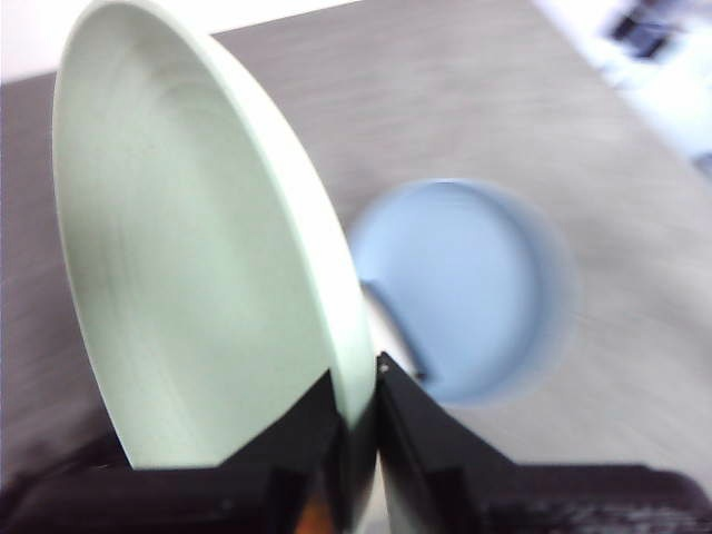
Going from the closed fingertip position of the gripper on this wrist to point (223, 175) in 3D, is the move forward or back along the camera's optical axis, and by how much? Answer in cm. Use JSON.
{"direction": "forward", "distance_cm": 3.4}

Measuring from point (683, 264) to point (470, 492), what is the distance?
0.74m

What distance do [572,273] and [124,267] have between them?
0.53m

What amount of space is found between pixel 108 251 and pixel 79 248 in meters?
0.01

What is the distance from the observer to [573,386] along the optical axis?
1.784 feet

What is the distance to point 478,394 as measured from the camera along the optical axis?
0.44 m

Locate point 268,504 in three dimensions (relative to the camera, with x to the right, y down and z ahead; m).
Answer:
(-0.012, 0.029, 0.063)

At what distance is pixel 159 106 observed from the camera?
173 millimetres

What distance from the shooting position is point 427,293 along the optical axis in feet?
1.50

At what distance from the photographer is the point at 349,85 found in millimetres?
644

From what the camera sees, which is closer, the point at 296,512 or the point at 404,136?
the point at 296,512

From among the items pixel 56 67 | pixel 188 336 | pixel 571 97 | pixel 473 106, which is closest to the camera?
pixel 188 336

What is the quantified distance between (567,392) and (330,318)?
510 millimetres

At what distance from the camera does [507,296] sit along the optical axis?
0.41 meters

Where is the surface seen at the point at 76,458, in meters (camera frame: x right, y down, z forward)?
(-0.221, 0.147, 0.390)

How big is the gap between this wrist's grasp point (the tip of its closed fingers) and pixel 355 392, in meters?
0.03

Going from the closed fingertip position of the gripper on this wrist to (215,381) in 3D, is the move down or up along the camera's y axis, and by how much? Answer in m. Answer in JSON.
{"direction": "down", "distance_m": 0.019}

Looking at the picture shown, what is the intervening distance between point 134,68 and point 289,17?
0.57m

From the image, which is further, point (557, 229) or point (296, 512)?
point (557, 229)

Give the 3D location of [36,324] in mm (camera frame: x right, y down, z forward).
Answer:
(-275, 47, 425)

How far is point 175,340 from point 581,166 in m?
0.64

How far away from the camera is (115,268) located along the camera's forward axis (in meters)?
0.23

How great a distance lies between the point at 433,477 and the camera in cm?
7.4

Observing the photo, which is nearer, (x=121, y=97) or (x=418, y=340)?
(x=121, y=97)

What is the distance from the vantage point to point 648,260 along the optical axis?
65.5cm

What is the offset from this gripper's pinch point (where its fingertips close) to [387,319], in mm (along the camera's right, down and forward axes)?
(21, 19, 314)

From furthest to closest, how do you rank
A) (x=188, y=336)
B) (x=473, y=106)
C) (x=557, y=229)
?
(x=473, y=106)
(x=557, y=229)
(x=188, y=336)
